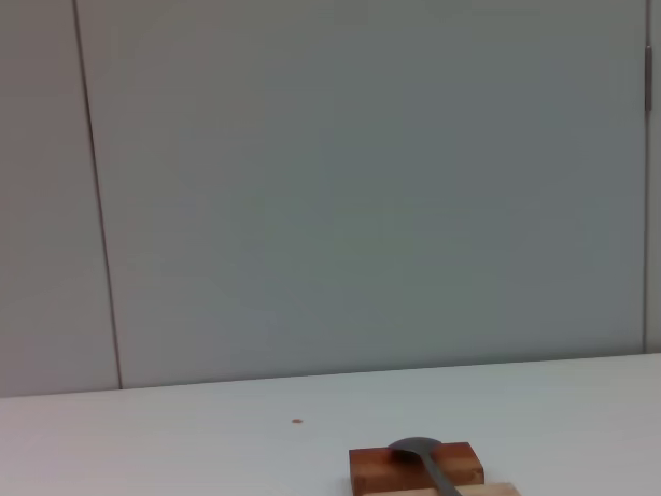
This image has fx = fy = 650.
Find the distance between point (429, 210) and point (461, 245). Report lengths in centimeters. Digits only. 3.7
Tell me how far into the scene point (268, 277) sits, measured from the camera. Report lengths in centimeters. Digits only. 49.2
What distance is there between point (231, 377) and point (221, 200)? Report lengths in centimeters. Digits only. 13.6
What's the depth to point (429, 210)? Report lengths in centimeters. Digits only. 48.7
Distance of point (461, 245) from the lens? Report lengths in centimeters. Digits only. 49.2
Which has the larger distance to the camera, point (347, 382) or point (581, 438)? point (347, 382)
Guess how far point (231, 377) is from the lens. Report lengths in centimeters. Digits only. 50.3
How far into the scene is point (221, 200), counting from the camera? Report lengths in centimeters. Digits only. 48.1
